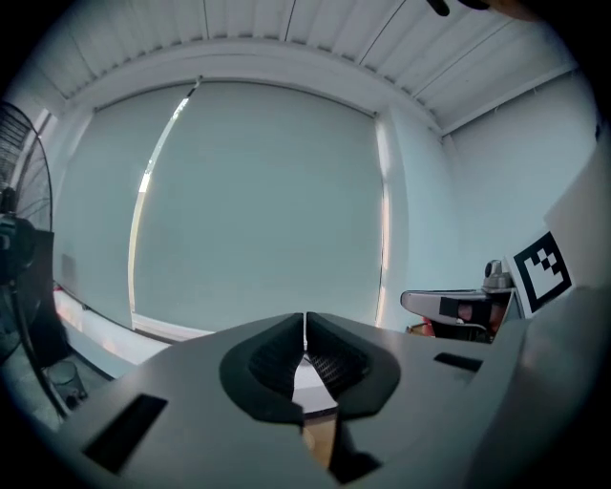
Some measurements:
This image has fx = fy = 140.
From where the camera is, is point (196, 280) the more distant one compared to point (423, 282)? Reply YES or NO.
NO
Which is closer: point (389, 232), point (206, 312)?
point (206, 312)
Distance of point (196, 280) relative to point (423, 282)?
about 175.0 cm
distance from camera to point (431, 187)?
about 111.7 cm
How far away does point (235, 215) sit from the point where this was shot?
about 90.3 cm
